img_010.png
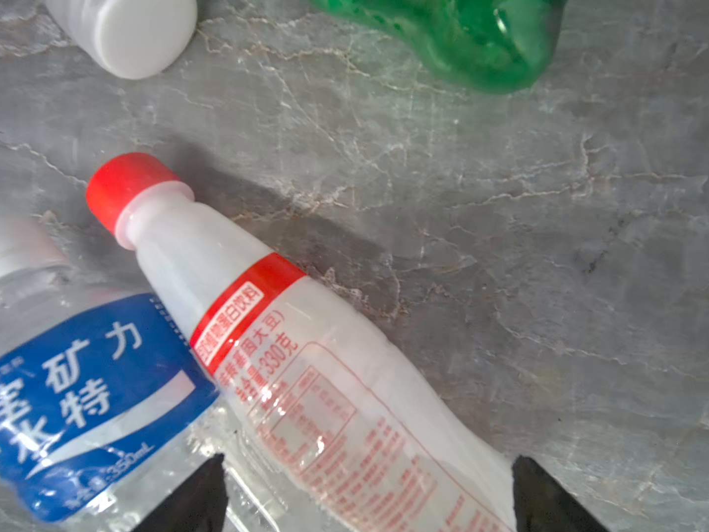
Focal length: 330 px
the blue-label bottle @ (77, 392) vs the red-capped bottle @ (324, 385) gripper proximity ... The red-capped bottle
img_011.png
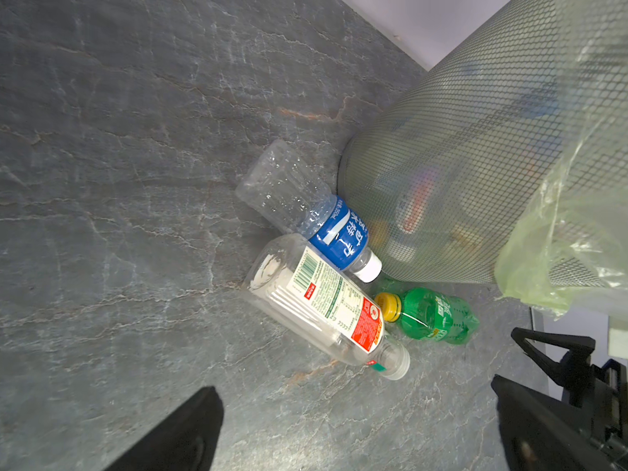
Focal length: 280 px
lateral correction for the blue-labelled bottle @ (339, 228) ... 0.5 inches left
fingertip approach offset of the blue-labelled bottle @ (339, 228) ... 6.9 inches
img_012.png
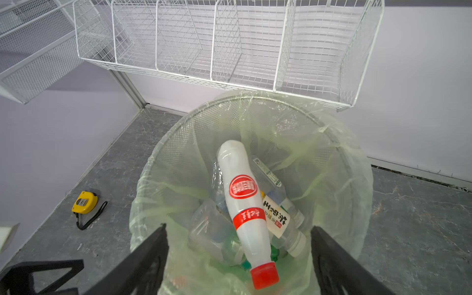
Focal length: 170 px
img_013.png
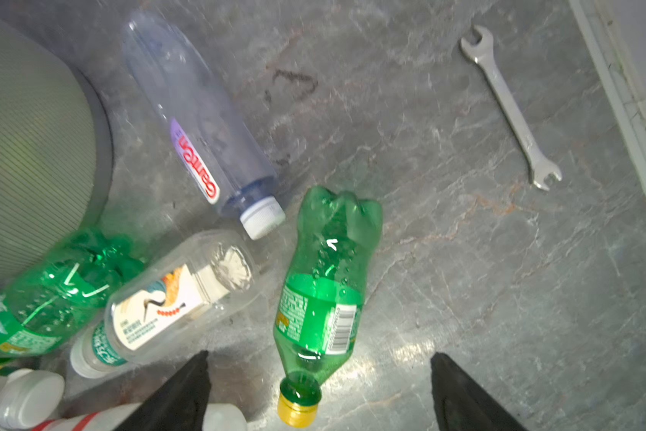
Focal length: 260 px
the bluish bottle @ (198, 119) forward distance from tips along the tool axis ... 5.4 inches
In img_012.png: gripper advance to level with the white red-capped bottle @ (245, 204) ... 3.7 inches
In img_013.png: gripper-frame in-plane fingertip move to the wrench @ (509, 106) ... 6.0 inches right, 2.9 inches up
